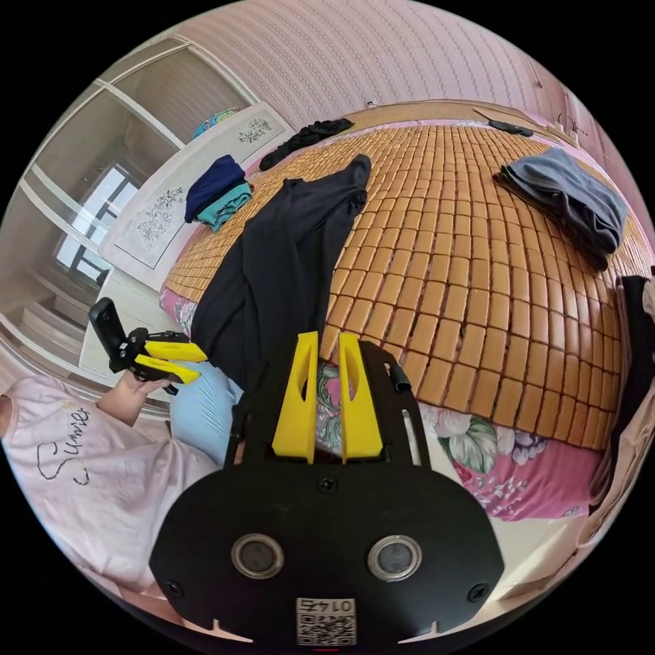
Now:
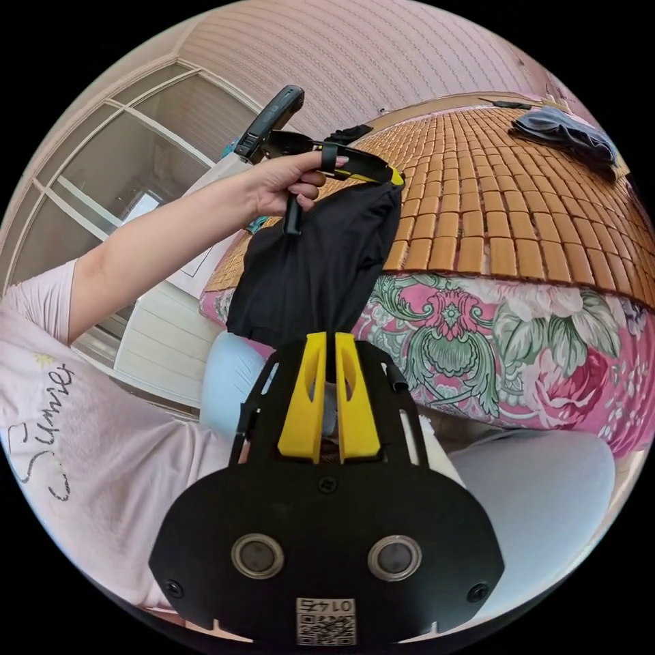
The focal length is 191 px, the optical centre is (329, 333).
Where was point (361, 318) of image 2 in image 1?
hidden
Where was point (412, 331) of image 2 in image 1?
[329, 417]
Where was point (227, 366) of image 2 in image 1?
[191, 382]
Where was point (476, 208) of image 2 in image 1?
[412, 306]
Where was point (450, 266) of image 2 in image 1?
hidden
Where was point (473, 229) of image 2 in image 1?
[398, 335]
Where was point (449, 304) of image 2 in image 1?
hidden
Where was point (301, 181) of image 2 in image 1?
moved
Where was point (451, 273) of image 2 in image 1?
hidden
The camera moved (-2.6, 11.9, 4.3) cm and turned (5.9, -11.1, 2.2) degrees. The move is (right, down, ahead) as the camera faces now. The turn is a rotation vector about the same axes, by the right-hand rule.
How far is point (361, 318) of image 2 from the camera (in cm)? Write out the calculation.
Match in image 1: hidden, so can't triangulate
Estimated depth ~ 19.1 cm
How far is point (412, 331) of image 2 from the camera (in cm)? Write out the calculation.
Match in image 1: (329, 417)
Lens distortion: small
Without the rotation = (329, 417) rotated by (-5.9, 11.1, -2.2) degrees = (371, 443)
Disparity in y = 443 - 331 = 112 px
Pixels from centre = 443 - 333 = 110 px
Depth = (focal length * move down - pixels from centre * move ahead) / disparity = (191 * 11.9 - 110 * 4.3) / 112 = (2272.9 - 473) / 112 = 1799.9 / 112 = 16.1 cm
